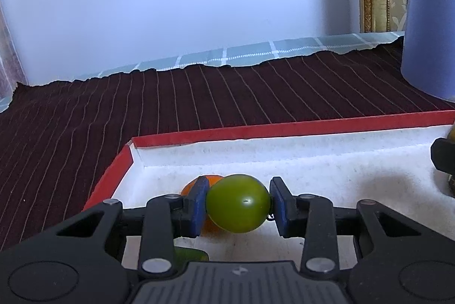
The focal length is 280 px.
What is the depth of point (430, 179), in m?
0.189
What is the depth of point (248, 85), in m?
0.379
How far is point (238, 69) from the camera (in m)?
0.430
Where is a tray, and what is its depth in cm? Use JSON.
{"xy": [279, 131], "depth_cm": 23.3}
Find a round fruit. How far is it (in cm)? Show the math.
Pixel: (238, 203)
Endpoints: (238, 174), (238, 233)
Span in the image = 233 - 174 = 59 px
Actual span: about 2.9 cm
Distance = focal length * actual span / span in the image = 280 * 2.9 / 59 = 13.8 cm
